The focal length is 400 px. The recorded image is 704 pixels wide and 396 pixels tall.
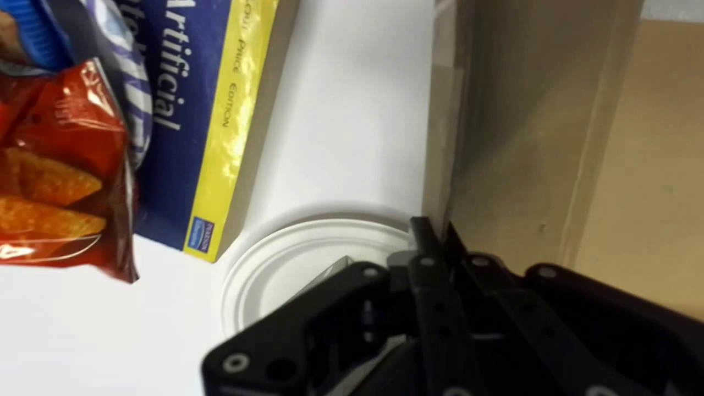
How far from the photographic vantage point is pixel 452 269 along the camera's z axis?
0.447 feet

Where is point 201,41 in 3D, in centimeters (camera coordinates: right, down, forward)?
(-8.6, -8.9, 22.7)

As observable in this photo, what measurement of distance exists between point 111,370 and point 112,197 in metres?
0.303

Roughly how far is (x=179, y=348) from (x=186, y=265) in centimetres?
10.3

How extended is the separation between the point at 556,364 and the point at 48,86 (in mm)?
226

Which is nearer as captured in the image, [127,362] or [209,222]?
[209,222]

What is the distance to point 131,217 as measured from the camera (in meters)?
0.225

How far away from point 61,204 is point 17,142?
0.033m

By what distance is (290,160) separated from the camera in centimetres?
29.6

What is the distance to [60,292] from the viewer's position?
1.242 ft

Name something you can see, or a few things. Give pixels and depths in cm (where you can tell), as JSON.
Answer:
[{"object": "white plate", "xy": [258, 258], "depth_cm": 31.6}, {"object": "pale speckled strip", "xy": [674, 9]}, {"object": "book", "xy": [176, 164], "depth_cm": 26.0}]

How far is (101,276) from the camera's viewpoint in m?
0.364

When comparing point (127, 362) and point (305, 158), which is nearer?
point (305, 158)

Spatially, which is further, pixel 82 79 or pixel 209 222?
pixel 209 222

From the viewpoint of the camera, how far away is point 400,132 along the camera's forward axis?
0.278m

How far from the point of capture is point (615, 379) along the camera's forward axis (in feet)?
0.238

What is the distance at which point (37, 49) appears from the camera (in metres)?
0.195

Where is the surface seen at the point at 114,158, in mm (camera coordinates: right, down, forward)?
(-120, -21, 202)
